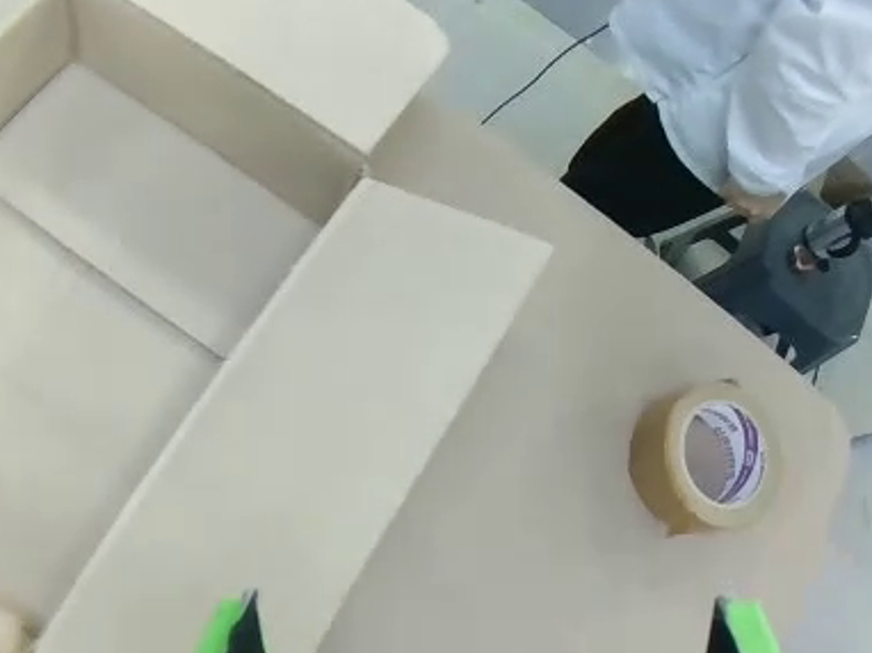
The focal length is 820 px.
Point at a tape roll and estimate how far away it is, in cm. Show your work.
Position in the image: (711, 432)
Opposite edges: (682, 395), (726, 529)
Size in pixels = √((726 - 682)² + (529 - 395)²) = 141 px
Real size ≈ 10.5 cm
Distance from the camera = focal length · real size / size in pixels = 820 · 10.5 / 141 = 61.1 cm
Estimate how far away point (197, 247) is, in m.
0.541
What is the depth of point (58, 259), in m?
0.510
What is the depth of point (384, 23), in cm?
50.4
